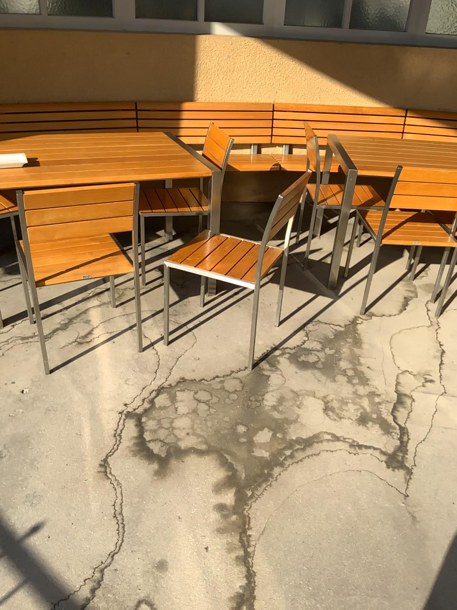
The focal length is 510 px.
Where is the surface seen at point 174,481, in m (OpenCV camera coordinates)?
(-0.20, 0.63, 1.82)

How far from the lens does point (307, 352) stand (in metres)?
2.56

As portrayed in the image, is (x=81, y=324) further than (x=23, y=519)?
Yes

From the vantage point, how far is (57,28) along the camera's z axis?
3.50 meters

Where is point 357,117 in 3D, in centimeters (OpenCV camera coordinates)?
(104, -151, 414)

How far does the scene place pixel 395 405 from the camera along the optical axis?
7.36ft

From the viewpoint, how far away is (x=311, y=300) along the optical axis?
3.01m

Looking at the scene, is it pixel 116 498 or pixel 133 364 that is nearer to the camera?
pixel 116 498

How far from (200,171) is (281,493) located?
5.22ft

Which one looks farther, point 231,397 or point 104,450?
point 231,397

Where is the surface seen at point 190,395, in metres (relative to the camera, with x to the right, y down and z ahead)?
(-0.17, 0.40, 2.23)

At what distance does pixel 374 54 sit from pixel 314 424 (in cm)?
319

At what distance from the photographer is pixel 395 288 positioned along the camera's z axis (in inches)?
126

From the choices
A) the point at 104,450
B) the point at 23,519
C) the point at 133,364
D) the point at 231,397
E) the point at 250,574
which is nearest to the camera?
the point at 250,574

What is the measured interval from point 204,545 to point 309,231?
2.67m

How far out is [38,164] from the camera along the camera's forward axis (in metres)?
2.52

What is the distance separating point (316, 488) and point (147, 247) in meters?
2.04

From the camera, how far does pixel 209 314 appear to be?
9.14 ft

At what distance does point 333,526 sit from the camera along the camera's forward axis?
169 centimetres

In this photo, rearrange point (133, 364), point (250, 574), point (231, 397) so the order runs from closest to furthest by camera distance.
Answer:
1. point (250, 574)
2. point (231, 397)
3. point (133, 364)

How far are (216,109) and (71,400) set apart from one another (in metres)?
2.75

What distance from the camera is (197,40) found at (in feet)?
12.5

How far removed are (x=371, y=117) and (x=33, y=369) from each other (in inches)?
130
